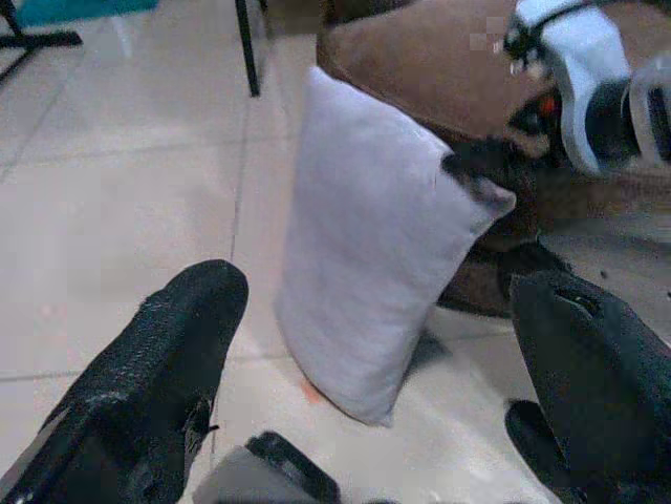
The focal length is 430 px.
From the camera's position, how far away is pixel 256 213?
81.4 centimetres

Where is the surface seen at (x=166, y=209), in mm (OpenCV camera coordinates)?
(-343, -87, 829)

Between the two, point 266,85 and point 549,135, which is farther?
point 266,85

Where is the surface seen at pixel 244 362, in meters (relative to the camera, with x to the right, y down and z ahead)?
(-0.148, 0.166, 0.650)

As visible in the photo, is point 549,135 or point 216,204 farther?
point 216,204

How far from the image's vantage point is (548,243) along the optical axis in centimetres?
45.5

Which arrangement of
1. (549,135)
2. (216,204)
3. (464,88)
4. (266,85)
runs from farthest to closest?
(266,85), (216,204), (464,88), (549,135)

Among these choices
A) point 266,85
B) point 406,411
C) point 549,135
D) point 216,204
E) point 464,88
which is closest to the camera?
point 549,135

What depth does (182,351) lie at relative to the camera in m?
0.068

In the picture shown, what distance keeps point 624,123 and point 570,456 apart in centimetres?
22.1

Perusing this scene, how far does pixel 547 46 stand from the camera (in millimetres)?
256

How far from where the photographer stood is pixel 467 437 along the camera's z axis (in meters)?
0.578

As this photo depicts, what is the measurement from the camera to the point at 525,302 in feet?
0.276

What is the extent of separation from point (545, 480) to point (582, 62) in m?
0.529

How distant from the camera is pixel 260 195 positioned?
84.0cm

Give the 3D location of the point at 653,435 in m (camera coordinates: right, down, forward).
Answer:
(0.047, 0.027, 0.064)

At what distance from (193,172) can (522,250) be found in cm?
67.6

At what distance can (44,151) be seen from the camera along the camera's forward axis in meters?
0.952

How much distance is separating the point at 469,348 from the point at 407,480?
21.2 centimetres

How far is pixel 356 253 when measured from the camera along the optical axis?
1.424 ft

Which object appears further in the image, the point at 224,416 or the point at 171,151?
the point at 171,151

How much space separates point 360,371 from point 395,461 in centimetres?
14.7

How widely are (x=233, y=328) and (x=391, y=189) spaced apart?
30.3 centimetres
